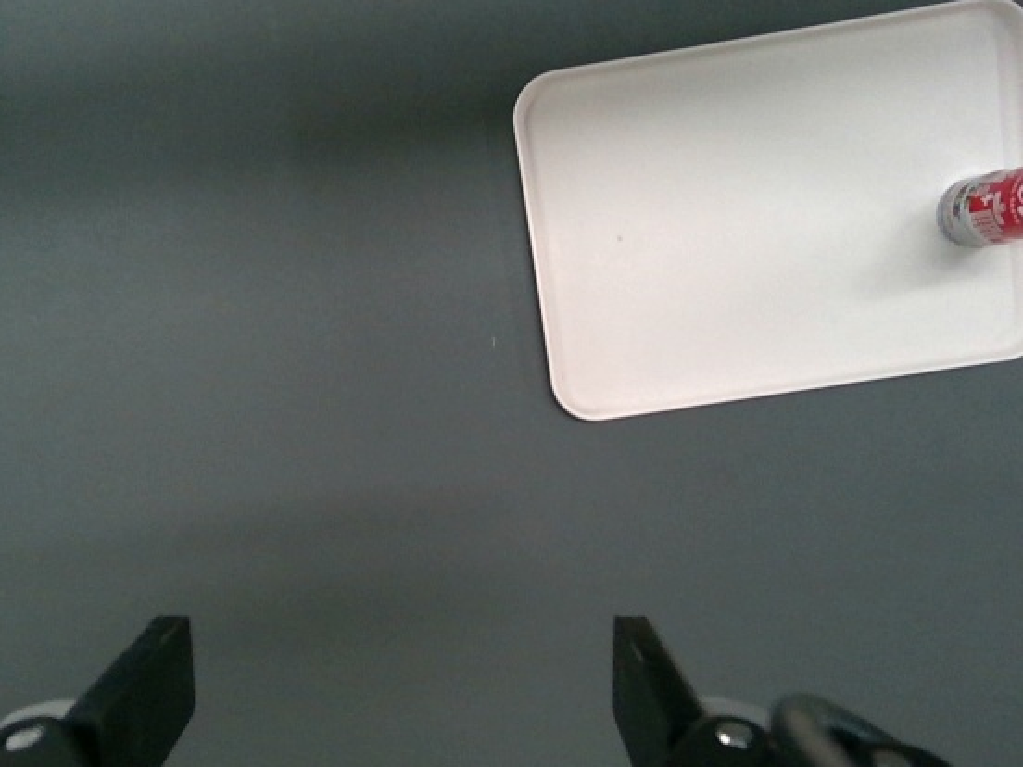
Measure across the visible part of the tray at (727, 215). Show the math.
Actual size ≈ 26.6 cm
Opposite edges: (762, 35), (814, 387)
Size in the image = sqrt((814 - 762)^2 + (387 - 35)^2) = 356 px
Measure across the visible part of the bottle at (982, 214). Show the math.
Actual size ≈ 4.8 cm
Opposite edges: (977, 177), (987, 245)
Size in the image = sqrt((987 - 977)^2 + (245 - 177)^2) = 69 px
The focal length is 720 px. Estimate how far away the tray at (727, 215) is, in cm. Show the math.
Depth = focal length * actual size / size in the image = 720 * 26.6 / 356 = 53.8 cm
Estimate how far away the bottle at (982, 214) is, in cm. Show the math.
Depth = focal length * actual size / size in the image = 720 * 4.8 / 69 = 50.1 cm
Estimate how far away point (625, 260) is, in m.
0.544
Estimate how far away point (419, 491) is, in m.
0.567
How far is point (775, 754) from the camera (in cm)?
9.5
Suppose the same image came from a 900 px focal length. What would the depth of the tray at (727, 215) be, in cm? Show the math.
Depth = focal length * actual size / size in the image = 900 * 26.6 / 356 = 67.2 cm
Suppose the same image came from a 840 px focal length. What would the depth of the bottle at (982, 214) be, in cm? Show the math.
Depth = focal length * actual size / size in the image = 840 * 4.8 / 69 = 58.4 cm
